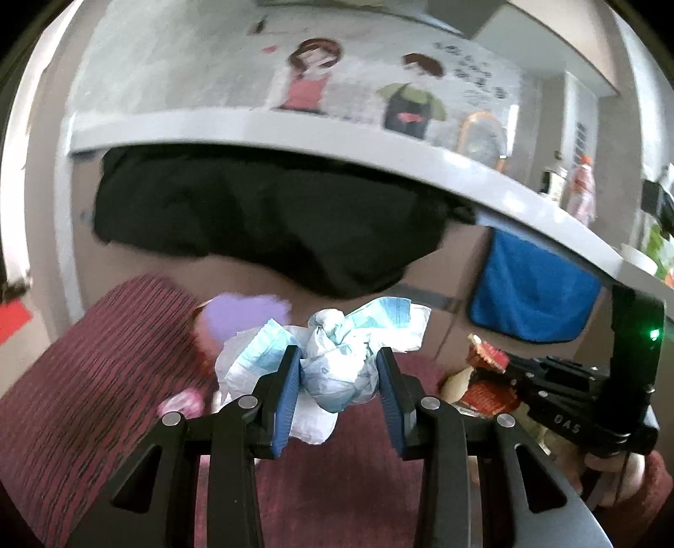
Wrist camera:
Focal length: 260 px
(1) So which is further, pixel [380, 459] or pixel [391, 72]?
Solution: pixel [391, 72]
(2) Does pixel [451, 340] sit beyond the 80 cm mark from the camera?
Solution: no
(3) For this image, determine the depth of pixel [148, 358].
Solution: 27.3 cm
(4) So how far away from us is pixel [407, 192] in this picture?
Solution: 32.1 cm
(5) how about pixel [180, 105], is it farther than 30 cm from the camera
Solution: yes
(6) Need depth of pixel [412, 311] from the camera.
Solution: 14.4 cm
